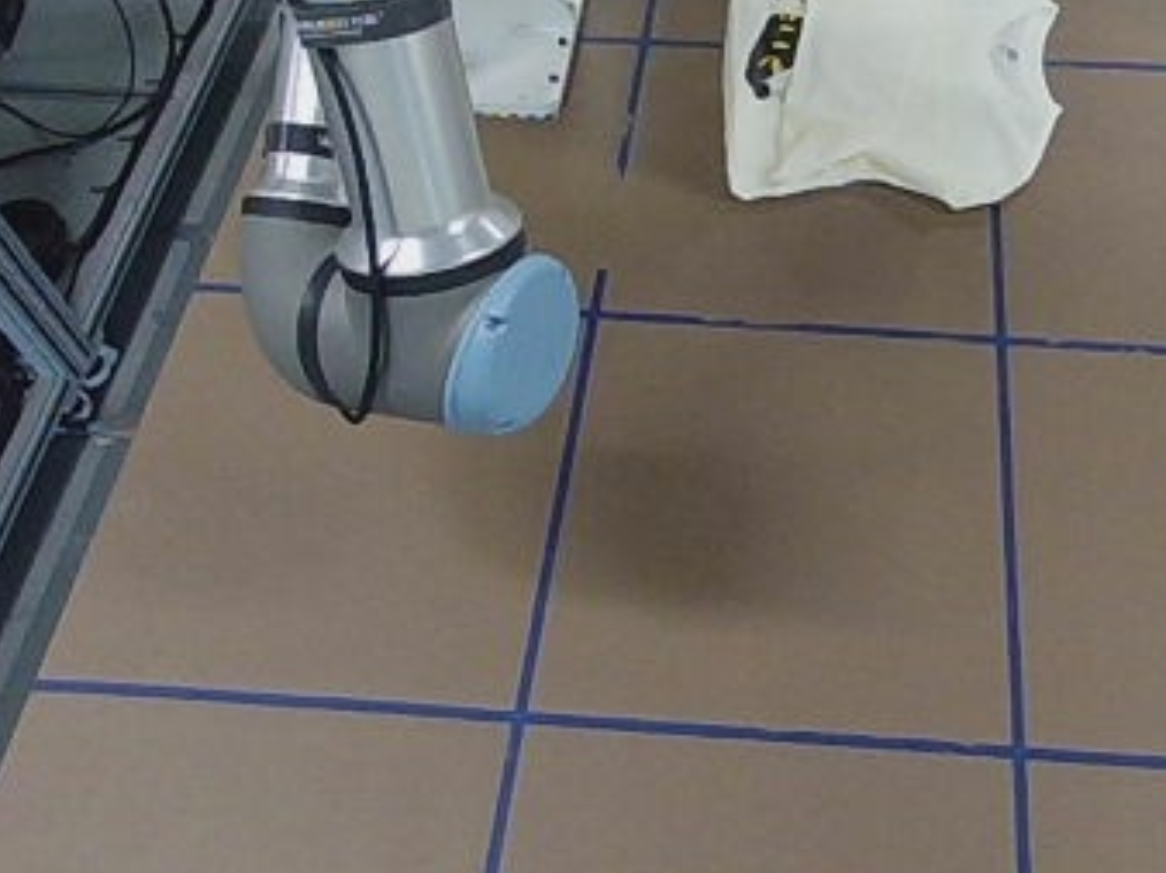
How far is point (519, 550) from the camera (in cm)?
110.9
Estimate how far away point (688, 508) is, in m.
1.130
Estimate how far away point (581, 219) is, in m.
1.326
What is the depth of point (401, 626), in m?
1.066
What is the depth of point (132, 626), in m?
1.062
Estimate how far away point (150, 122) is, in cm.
242.8
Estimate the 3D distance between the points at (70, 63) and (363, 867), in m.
2.099
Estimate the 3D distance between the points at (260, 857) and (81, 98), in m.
1.964
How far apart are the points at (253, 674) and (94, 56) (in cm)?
192.2
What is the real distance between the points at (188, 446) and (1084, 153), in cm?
95.4
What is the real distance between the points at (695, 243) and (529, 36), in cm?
35.2
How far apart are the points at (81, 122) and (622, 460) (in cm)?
181.6
